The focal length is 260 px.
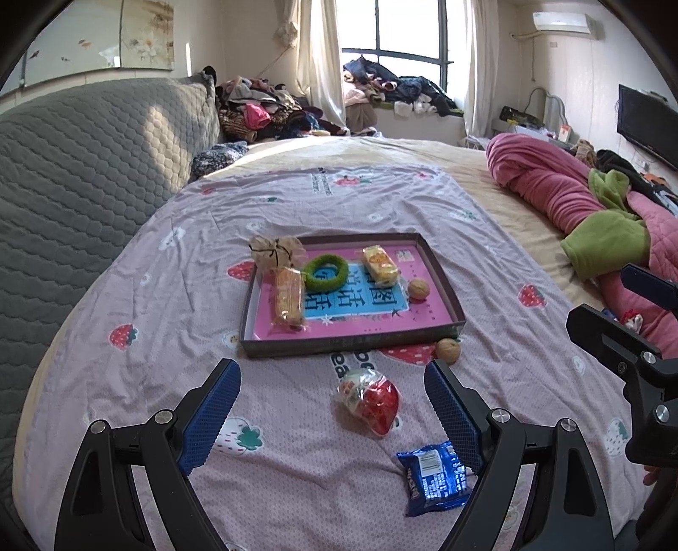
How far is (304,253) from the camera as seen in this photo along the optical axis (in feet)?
1.482

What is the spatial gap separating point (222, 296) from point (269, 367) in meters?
0.165

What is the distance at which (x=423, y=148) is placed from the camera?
1.251 m

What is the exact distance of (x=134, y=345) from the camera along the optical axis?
0.316 m

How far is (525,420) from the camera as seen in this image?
22.0 cm

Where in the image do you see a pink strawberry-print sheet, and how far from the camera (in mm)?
(297, 204), 627 mm

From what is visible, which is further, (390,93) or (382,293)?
(390,93)

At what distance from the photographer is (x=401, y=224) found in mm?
548

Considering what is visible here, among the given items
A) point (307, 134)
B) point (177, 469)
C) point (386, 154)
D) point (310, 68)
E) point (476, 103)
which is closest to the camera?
point (177, 469)

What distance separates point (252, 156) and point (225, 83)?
106.8cm

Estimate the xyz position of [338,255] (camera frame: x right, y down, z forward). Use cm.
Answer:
(0.6, -5.9, 44.0)

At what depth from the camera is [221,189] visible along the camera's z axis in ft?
2.430

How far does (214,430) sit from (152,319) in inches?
14.95

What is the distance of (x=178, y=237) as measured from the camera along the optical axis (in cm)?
54.4

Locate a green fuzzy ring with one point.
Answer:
[326,271]

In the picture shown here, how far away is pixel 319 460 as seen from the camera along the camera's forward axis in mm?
220

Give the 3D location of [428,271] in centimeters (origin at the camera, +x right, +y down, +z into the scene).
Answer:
(16.3, -3.3, 43.6)

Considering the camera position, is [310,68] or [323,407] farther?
[310,68]

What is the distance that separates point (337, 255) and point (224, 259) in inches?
8.78
